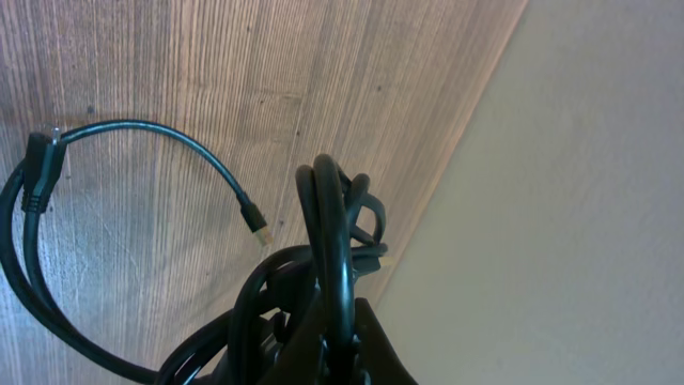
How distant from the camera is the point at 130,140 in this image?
0.683ft

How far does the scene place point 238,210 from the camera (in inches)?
11.58

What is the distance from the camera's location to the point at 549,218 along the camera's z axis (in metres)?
0.41

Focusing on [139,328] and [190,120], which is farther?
[139,328]

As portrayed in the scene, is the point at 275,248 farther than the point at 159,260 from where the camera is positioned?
Yes

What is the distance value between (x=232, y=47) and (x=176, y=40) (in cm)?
3.4

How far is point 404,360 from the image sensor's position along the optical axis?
59.8 cm

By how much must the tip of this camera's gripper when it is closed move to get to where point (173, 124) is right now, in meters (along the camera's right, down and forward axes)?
(-0.106, -0.078, 0.124)

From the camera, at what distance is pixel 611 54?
1.168 feet

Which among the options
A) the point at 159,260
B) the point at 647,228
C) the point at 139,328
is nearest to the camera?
the point at 159,260

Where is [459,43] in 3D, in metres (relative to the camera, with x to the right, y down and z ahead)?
(0.123, -0.159, 0.364)

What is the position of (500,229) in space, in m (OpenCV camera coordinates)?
(0.209, 0.047, 0.458)

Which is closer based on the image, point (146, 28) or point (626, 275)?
point (146, 28)

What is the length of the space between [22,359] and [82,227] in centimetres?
11.4

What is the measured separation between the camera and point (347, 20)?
26.1cm

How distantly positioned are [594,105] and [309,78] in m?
0.32

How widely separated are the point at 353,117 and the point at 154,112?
17.0 cm

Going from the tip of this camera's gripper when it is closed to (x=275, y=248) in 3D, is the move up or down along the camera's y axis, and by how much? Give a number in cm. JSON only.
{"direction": "down", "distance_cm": 2.2}

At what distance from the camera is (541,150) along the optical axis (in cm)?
41.3

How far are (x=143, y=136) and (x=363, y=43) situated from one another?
0.18 meters

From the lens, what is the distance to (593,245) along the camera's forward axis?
38.5cm

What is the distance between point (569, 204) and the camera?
39.9 cm

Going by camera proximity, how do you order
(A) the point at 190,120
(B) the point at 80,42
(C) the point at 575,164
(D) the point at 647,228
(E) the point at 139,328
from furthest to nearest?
(C) the point at 575,164 → (D) the point at 647,228 → (E) the point at 139,328 → (A) the point at 190,120 → (B) the point at 80,42

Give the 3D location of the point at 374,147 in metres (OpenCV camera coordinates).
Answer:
(0.034, -0.049, 0.367)

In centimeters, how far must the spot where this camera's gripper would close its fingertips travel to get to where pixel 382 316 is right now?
56.7

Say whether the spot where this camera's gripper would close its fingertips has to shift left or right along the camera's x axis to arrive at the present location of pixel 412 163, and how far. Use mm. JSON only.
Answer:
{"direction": "right", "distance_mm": 88}

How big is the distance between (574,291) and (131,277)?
0.46 metres
